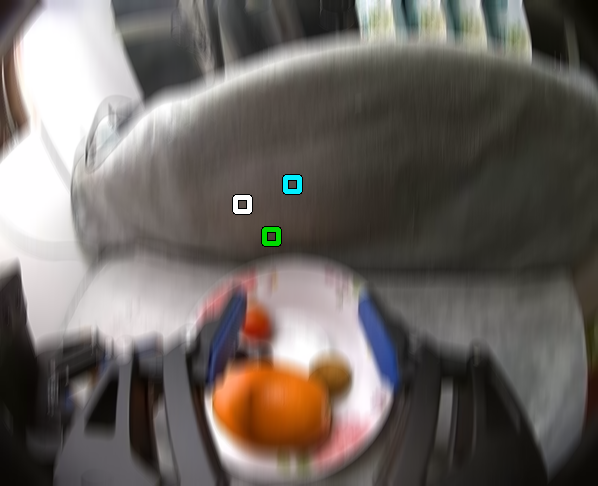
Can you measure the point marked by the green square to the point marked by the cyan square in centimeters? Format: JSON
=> {"estimate_cm": 5.8}
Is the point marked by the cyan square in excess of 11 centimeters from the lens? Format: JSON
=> {"estimate": true}
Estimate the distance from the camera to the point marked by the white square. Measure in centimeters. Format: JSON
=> {"estimate_cm": 17.4}
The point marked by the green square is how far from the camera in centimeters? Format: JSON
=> {"estimate_cm": 19.4}
